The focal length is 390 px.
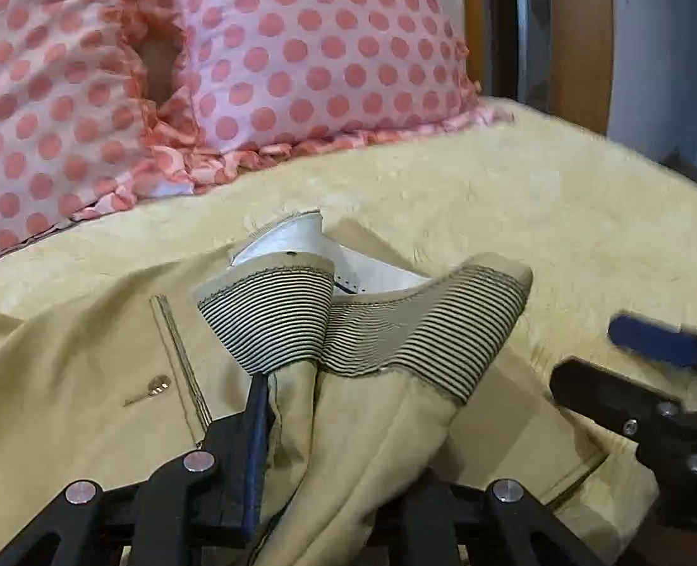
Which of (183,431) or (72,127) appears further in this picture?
(72,127)

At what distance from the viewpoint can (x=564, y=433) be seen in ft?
0.40

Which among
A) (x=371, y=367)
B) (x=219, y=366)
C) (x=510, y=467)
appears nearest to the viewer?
(x=371, y=367)

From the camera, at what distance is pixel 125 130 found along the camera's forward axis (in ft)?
1.14

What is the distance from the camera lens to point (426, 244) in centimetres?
26.9

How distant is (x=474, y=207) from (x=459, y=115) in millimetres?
264

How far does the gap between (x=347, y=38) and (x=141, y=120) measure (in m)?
0.25

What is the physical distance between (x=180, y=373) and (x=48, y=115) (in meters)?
0.35

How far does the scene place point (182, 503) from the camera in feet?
0.19

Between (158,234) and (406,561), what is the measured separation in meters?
0.31

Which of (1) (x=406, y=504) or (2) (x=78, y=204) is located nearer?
(1) (x=406, y=504)

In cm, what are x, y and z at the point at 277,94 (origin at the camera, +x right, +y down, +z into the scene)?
(-7.4, -21.0, 38.9)

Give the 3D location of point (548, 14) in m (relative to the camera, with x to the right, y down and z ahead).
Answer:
(0.901, -1.127, 1.199)

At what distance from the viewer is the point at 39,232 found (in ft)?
1.03

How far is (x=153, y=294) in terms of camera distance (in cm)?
15.8

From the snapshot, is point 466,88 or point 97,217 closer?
point 97,217

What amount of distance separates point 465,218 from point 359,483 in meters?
0.26

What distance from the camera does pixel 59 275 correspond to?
0.26 meters

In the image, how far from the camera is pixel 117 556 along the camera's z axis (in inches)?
2.13

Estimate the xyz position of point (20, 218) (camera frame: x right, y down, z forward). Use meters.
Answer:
(-0.340, -0.072, 0.295)

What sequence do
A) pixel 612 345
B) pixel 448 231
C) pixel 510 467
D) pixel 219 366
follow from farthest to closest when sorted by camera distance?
pixel 448 231, pixel 612 345, pixel 219 366, pixel 510 467

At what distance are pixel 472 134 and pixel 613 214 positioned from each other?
0.22 m

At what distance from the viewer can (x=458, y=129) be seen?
47.7 cm
